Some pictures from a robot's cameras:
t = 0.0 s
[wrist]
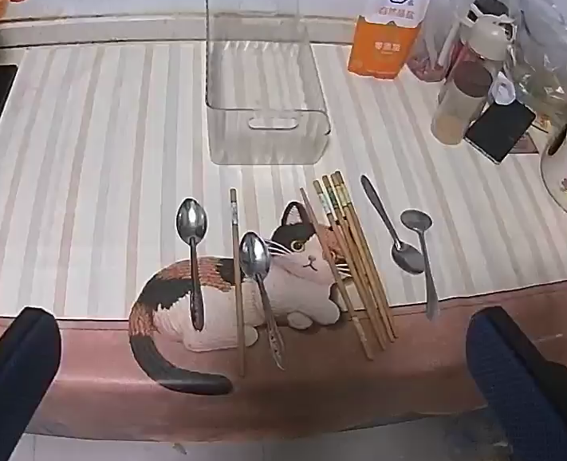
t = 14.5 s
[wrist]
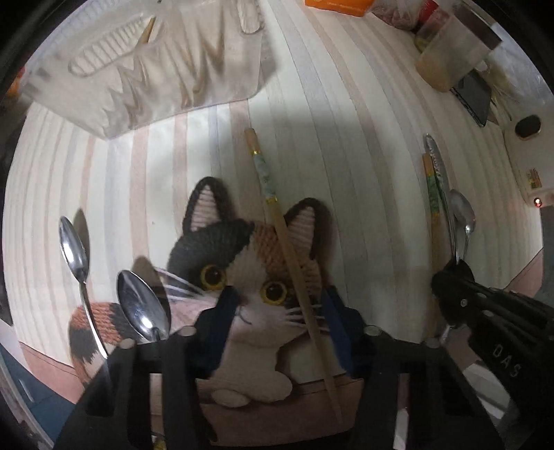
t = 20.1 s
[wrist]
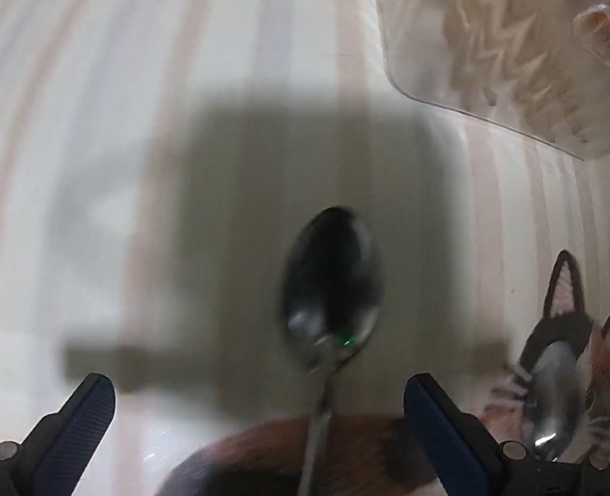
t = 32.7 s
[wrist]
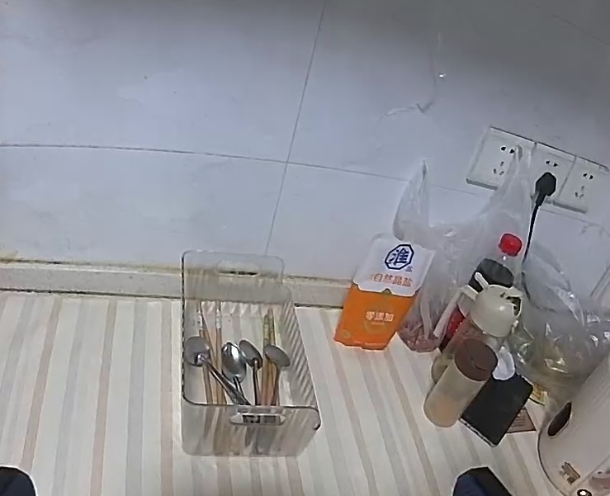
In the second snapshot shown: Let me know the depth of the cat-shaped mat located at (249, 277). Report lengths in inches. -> 5.3 inches.
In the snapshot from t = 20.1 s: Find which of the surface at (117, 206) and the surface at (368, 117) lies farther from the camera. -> The surface at (368, 117).
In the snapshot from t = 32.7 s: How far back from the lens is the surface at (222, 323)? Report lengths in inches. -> 28.1 inches.
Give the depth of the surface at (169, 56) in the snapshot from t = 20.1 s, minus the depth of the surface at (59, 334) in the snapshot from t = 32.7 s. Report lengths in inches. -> -18.1 inches.
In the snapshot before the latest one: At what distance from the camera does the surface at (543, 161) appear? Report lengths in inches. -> 7.0 inches.
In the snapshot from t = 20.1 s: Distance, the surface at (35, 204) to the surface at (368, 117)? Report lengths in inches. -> 6.9 inches.
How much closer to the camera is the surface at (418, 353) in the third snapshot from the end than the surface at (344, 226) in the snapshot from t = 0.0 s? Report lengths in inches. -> 21.2 inches.
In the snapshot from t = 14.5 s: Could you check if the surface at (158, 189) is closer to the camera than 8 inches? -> Yes.
